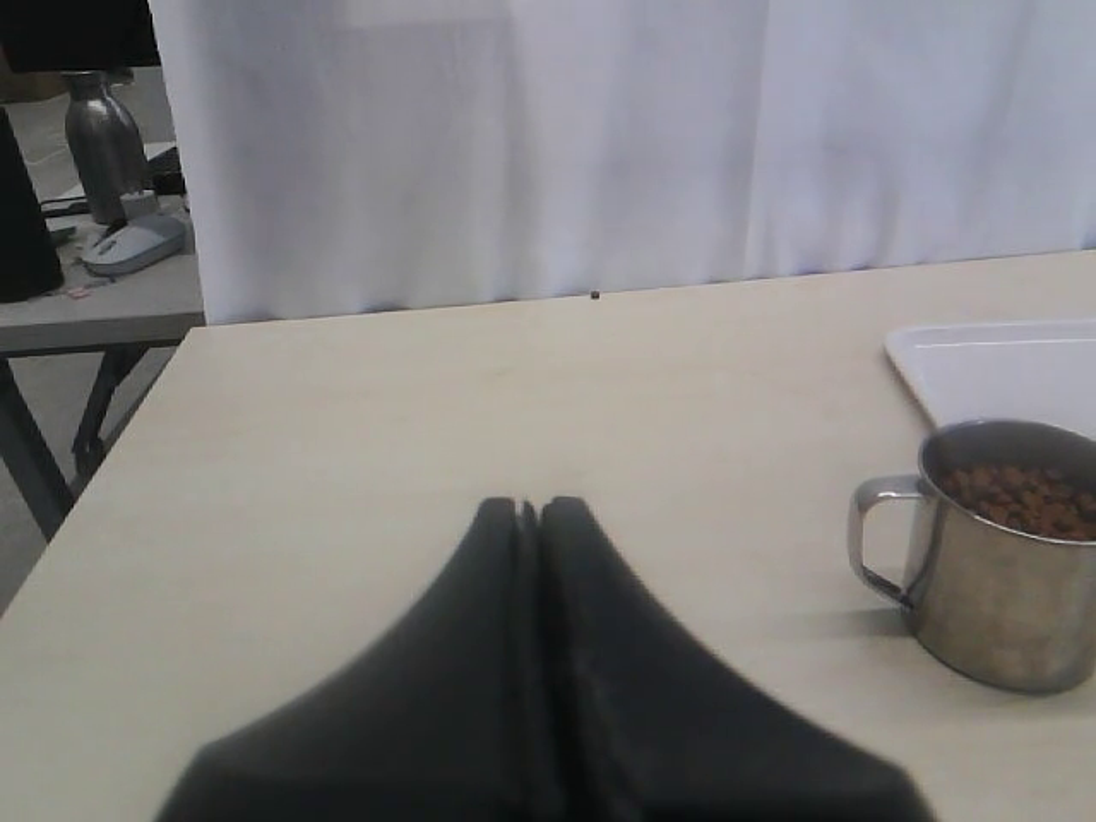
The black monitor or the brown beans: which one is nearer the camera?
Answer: That would be the brown beans.
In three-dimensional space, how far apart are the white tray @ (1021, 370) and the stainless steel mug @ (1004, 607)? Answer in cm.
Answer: Around 27.6 cm.
